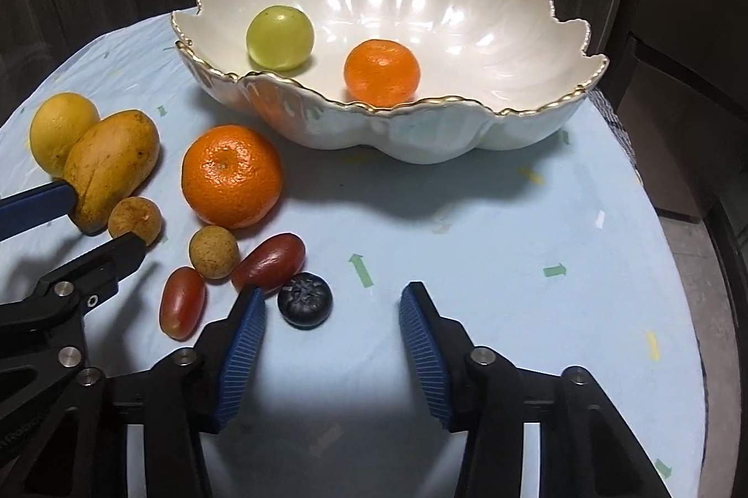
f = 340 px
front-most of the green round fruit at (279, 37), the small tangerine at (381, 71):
the small tangerine
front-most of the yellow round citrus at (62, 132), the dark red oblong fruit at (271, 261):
the dark red oblong fruit
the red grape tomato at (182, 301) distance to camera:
11.9 cm
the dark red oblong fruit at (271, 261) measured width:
1.8 cm
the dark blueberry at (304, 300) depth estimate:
12.2 cm
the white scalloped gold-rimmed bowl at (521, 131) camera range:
12.7 cm
